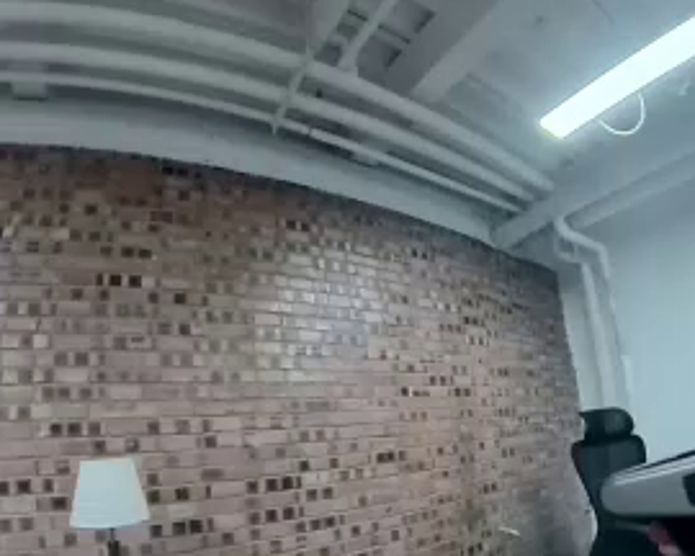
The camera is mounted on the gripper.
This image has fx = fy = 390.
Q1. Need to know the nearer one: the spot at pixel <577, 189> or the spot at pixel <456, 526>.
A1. The spot at pixel <456, 526>

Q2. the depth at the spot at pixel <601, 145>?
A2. About 9.3 feet

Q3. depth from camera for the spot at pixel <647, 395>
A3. About 7.4 feet

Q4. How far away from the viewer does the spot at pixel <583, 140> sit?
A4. About 9.2 feet

